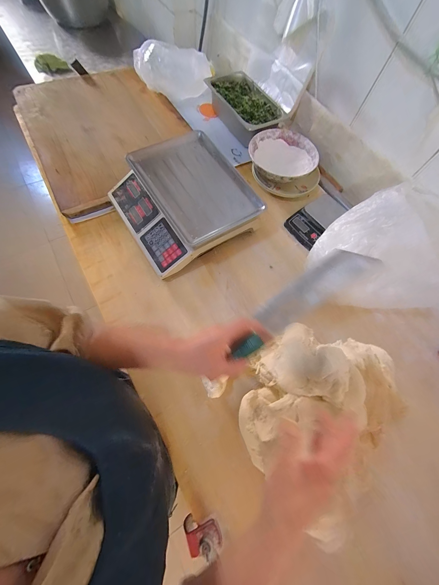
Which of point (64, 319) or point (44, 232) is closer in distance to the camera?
point (64, 319)

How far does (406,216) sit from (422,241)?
0.06 metres

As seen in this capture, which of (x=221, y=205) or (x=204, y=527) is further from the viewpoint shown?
(x=221, y=205)

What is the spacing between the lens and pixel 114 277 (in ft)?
1.95

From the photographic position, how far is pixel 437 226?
52.2cm

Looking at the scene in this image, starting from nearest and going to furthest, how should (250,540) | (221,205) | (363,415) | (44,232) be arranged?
(250,540)
(363,415)
(221,205)
(44,232)

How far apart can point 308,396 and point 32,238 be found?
183.8 cm

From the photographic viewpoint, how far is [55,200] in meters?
0.67

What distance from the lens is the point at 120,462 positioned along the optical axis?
8.70 inches

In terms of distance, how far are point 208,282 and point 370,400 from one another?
1.367ft

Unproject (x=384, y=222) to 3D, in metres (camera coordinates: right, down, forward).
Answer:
(0.350, -0.148, 0.480)

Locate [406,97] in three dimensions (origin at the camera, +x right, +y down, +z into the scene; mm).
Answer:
(451, -470, 546)

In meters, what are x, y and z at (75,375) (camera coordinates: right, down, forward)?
(-0.153, 0.088, 0.241)

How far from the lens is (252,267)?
2.009 feet

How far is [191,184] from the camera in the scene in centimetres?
60.5

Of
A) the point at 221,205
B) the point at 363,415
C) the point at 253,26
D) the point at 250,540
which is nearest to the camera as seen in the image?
the point at 250,540

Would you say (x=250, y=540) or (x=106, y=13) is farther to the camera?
(x=106, y=13)

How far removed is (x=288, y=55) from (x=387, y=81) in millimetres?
336

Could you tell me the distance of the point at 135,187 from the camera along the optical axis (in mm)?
621

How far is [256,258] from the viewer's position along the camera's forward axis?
626 millimetres

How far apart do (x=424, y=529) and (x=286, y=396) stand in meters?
0.41

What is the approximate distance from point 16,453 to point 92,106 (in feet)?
3.60

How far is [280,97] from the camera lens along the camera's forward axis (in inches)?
31.59
